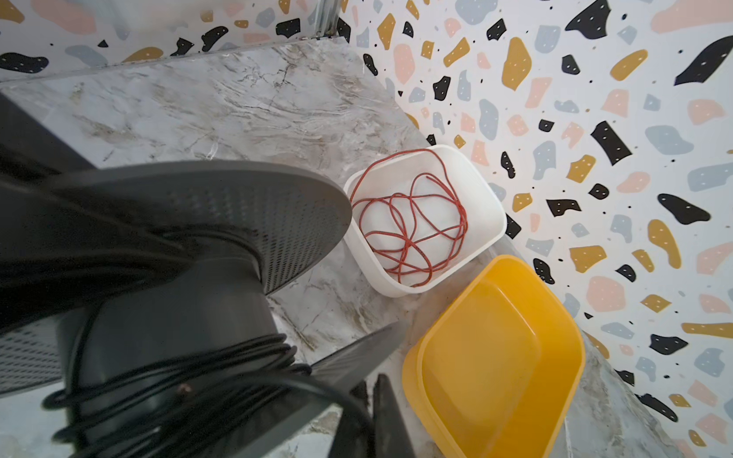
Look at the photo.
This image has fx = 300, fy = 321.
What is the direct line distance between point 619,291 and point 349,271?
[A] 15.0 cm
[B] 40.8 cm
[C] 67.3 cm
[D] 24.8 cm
B
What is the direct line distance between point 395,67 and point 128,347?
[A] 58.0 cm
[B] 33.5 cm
A
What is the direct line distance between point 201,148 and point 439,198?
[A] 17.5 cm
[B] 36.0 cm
B
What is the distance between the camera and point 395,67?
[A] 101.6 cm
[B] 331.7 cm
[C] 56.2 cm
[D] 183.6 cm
C
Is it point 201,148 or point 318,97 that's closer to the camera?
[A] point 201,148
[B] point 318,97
A
